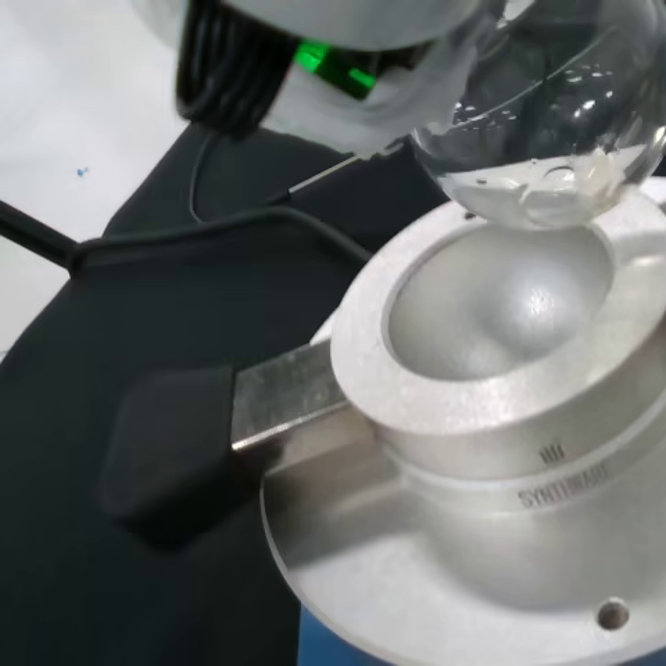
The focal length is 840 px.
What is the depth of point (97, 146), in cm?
268.0
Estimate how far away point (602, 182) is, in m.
0.16
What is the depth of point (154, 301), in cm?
47.3
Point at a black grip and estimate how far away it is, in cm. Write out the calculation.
Pixel: (172, 482)
Opposite edges: (102, 473), (230, 450)
Size in pixels = √((230 - 102)² + (473 - 450)²) = 130 px
Actual size ≈ 3.0 cm
Depth = focal length · actual size / size in pixels = 840 · 3.0 / 130 = 19.4 cm
